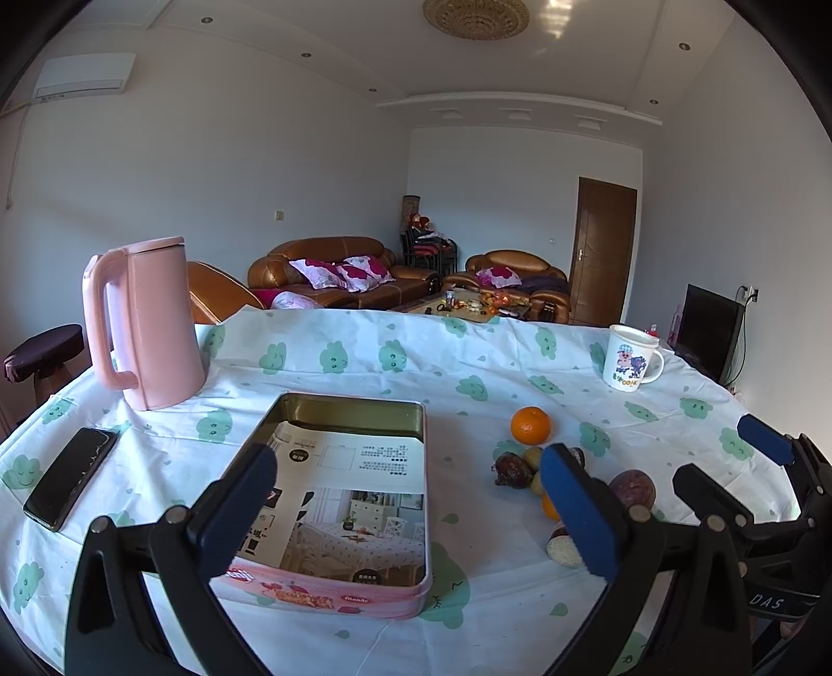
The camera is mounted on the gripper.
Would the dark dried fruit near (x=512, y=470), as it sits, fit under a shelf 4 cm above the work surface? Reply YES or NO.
YES.
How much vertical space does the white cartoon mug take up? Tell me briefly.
It's 9 cm tall.
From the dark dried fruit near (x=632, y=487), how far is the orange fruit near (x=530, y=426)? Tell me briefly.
Roughly 14 cm in a straight line.
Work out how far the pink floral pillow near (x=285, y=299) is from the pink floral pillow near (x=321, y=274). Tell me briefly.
approx 109 cm
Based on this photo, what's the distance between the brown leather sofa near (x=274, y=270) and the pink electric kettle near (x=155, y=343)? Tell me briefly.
Somewhere around 239 cm.
